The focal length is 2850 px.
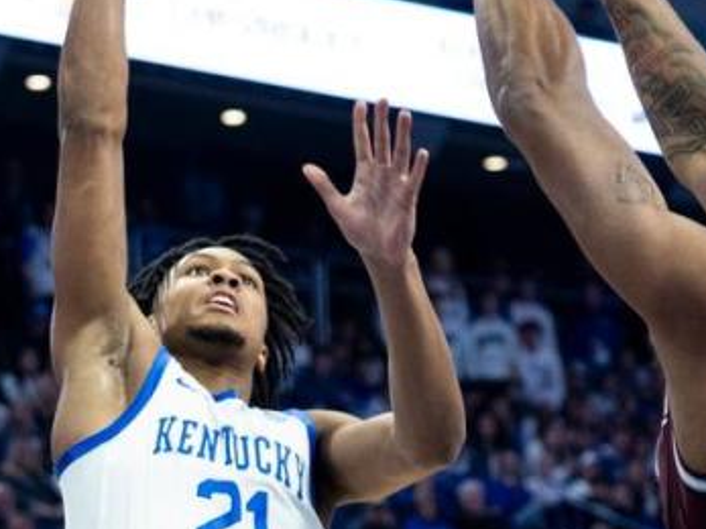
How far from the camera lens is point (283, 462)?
18.7ft

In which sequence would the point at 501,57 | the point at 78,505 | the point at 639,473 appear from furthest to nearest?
the point at 639,473 → the point at 78,505 → the point at 501,57

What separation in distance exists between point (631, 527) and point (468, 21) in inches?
164

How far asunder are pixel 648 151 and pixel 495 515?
4370 mm

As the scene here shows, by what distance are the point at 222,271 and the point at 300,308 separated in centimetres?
51

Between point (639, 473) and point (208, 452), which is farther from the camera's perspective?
point (639, 473)

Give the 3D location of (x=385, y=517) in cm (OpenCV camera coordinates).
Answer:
(20, 159, 1782)

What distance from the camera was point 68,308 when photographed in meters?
5.63

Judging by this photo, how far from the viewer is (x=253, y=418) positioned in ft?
18.8

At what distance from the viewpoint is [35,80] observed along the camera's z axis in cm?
2158

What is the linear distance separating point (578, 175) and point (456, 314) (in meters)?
17.3

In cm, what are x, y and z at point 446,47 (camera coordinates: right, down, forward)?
(70, -162, 2128)

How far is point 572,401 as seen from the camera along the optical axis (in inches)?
858

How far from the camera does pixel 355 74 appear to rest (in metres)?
20.7

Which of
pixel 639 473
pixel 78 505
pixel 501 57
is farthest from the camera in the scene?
pixel 639 473

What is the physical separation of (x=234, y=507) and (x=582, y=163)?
152 centimetres

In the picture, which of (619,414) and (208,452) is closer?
(208,452)

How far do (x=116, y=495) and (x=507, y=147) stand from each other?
18.2 metres

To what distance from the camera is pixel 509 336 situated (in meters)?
21.4

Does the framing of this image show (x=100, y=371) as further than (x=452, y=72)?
No

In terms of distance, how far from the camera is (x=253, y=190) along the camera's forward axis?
2470 cm

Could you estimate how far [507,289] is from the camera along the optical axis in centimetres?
2271

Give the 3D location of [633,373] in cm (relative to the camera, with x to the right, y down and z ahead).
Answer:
(225, 87, 2280)
